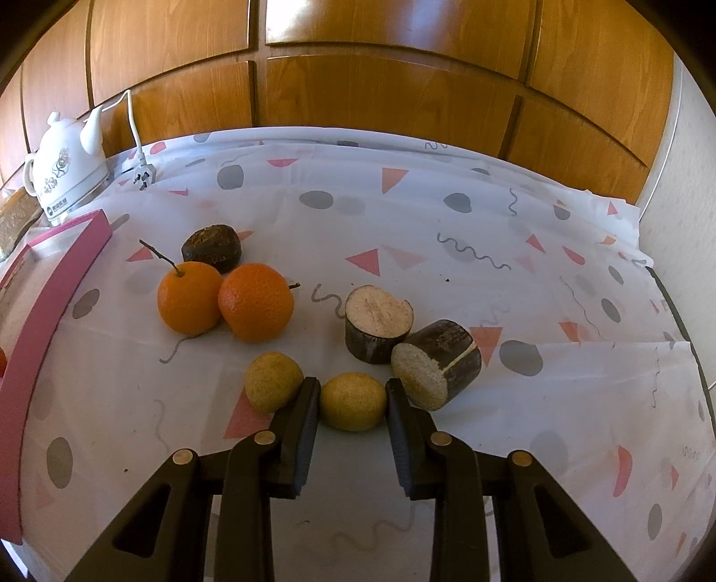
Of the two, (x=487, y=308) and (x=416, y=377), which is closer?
(x=416, y=377)

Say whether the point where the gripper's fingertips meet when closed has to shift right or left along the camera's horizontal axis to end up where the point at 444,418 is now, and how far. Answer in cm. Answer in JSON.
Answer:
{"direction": "right", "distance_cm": 4.3}

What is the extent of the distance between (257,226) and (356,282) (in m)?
0.098

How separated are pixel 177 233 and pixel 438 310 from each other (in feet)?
0.701

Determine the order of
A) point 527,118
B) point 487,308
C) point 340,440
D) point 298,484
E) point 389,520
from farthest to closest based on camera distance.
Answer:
1. point 527,118
2. point 487,308
3. point 340,440
4. point 389,520
5. point 298,484

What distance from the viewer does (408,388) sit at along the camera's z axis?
12.2 centimetres

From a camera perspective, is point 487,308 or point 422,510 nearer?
point 422,510

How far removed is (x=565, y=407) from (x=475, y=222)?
183 millimetres

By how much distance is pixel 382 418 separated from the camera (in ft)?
0.359

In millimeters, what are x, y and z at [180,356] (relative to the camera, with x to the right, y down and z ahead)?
(-92, 24, 125)

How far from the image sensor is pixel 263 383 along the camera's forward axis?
10.4 centimetres

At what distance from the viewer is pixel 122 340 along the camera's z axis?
124 millimetres

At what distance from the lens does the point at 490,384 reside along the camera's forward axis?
132 millimetres

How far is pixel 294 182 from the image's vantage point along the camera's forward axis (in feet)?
0.786

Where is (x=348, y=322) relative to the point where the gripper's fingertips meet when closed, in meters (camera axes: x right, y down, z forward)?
(-0.003, -0.031, 0.000)

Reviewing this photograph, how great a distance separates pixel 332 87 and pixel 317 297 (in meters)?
0.332

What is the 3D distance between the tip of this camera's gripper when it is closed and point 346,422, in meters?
0.027

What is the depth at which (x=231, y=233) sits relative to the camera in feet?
0.553

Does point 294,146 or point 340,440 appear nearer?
point 340,440

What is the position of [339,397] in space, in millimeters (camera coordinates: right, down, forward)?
(-5, 33, 104)

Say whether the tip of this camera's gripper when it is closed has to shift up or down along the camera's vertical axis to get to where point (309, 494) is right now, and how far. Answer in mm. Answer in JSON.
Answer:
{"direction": "down", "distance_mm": 37}

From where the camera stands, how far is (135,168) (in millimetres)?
243

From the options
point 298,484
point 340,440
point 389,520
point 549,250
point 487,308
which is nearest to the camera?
point 298,484

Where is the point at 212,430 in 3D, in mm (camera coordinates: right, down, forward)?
(-63, 53, 104)

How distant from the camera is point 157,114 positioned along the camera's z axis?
0.287m

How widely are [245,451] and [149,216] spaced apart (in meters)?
0.254

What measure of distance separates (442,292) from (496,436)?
98 mm
